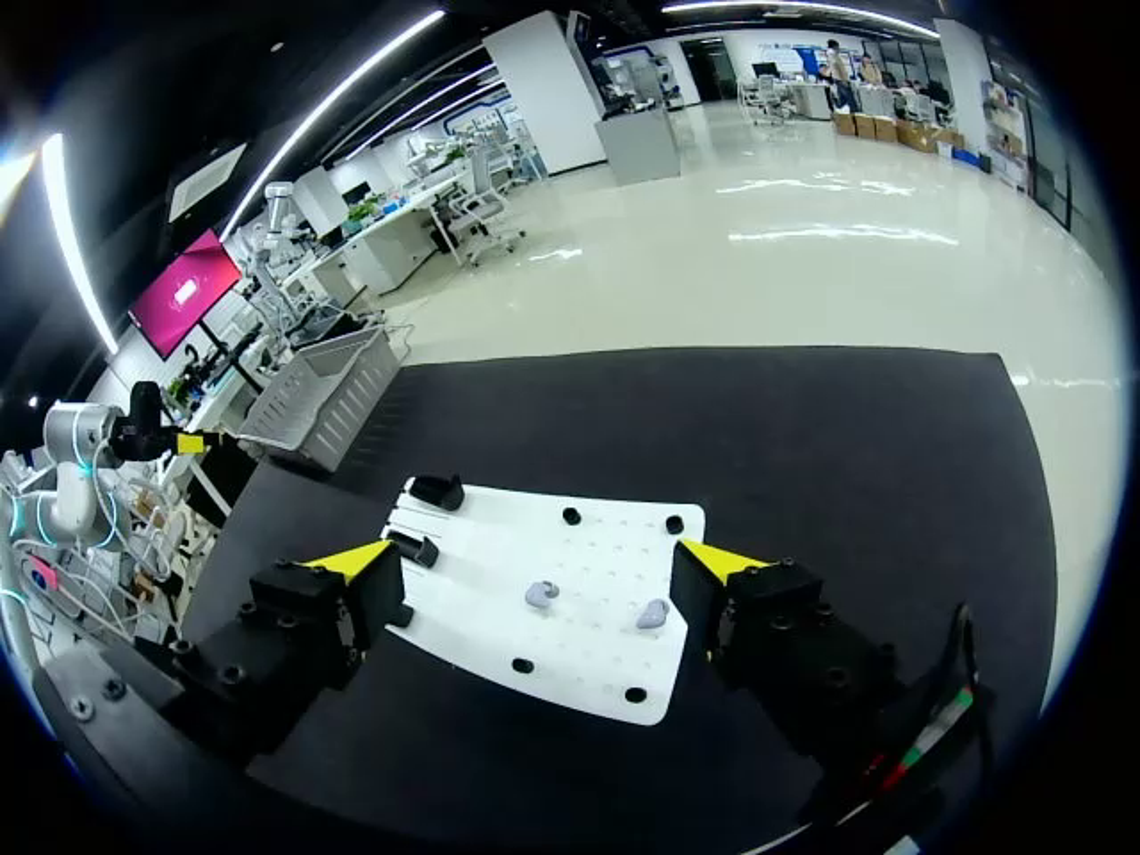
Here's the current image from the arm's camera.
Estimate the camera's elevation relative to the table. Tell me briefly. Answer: It's 25.9cm up.
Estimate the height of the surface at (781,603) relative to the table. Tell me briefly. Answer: It's 16.5cm up.
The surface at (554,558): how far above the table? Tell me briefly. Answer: Its height is 0.0cm.
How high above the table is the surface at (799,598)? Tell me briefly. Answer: Its height is 16.3cm.
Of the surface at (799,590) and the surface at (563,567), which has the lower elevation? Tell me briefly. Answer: It's the surface at (563,567).
